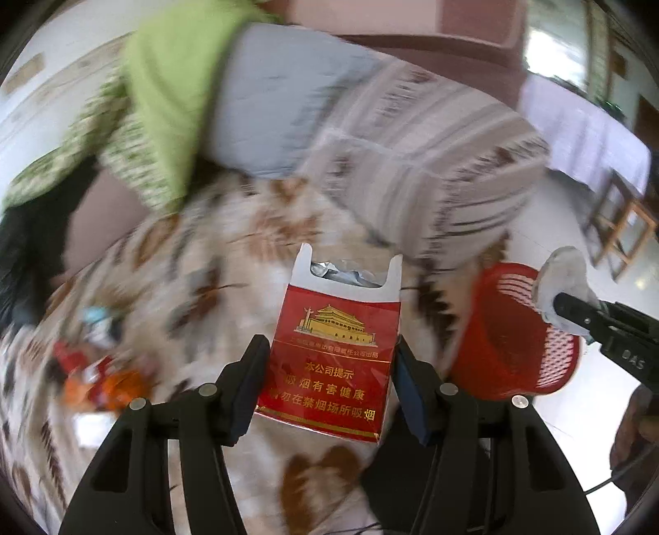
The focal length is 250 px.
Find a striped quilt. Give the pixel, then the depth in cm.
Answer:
[412, 165], 31.1 cm

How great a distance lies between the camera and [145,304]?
0.340 metres

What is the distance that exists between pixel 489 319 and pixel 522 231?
3.101ft

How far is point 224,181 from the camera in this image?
558mm

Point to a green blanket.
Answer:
(165, 82)

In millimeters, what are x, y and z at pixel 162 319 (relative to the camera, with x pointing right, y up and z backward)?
(-253, -69, -320)

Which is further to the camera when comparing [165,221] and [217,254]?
[165,221]

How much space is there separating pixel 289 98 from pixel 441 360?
52.9 centimetres

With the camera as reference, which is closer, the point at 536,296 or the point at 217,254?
the point at 536,296

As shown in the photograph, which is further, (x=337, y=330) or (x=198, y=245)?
(x=198, y=245)

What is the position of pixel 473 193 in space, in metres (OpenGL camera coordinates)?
(0.171, 0.096, -0.257)

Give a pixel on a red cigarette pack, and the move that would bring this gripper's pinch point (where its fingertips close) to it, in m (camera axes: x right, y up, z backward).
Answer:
(330, 350), offset (0.001, 0.003, 0.026)

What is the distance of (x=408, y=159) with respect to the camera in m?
0.319

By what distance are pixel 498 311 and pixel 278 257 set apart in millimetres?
383

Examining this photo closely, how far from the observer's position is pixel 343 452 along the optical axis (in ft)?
0.708

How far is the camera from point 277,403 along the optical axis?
9.6 centimetres

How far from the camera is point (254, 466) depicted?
193 millimetres

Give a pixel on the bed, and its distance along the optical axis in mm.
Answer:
(214,288), 347 mm

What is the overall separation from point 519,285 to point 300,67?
0.564m

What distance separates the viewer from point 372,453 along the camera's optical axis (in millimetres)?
227

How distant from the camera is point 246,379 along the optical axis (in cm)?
8.3
